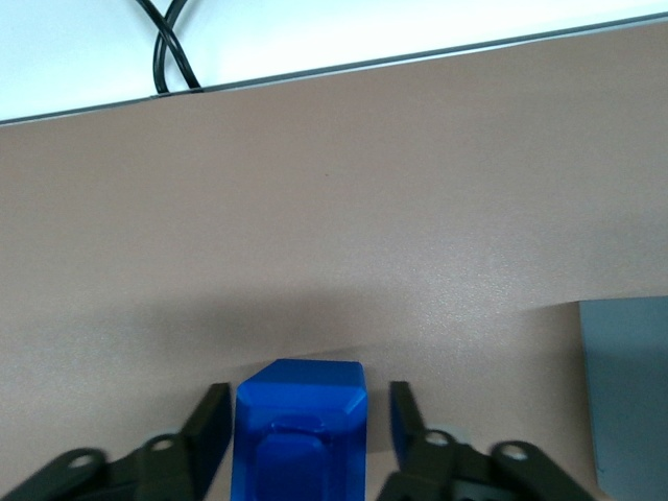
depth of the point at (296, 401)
around 5.2 in
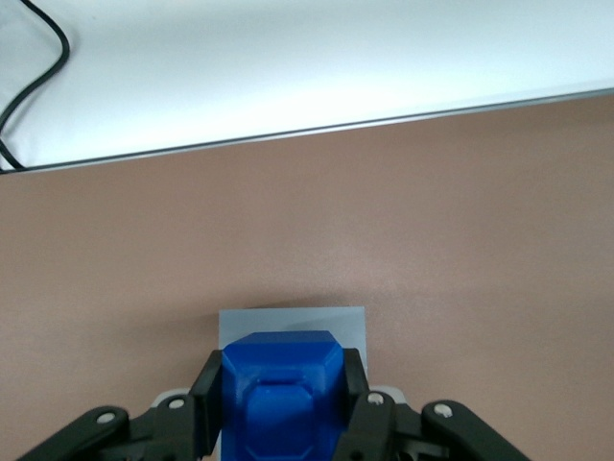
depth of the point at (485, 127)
around 13.7 in
